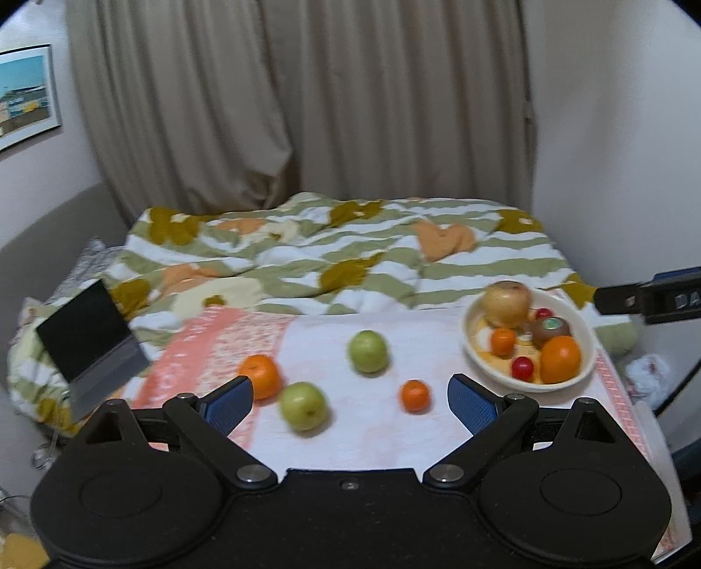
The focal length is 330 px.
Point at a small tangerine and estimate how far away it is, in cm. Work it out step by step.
Pixel: (414, 395)
Edges: (398, 398), (431, 396)
Span in pixels = √((431 − 398)² + (398 − 396)²) = 33 px
True span ≈ 3.7 cm
Distance from the camera = focal length × true span / span in pixels = 330 × 3.7 / 33 = 37.0 cm
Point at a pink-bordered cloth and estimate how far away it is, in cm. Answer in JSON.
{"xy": [333, 442], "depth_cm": 33.9}
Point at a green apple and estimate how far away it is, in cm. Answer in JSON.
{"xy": [302, 405], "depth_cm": 33.4}
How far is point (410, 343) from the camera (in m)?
0.449
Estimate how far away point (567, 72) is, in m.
0.741
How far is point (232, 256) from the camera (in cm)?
107.6
